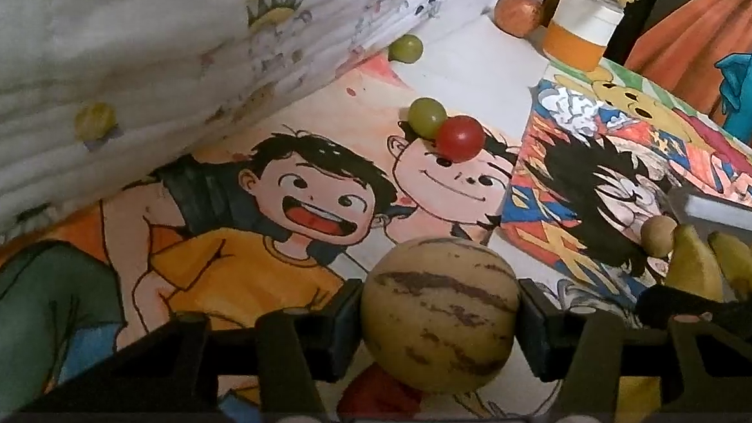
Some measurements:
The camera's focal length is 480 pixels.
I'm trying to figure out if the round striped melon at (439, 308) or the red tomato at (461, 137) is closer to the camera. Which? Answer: the round striped melon
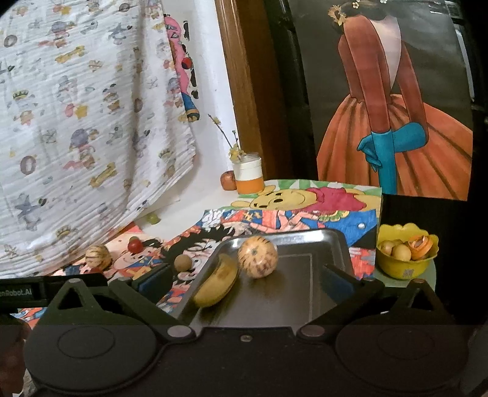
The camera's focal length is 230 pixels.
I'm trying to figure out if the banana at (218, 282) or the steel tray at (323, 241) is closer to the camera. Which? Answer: the banana
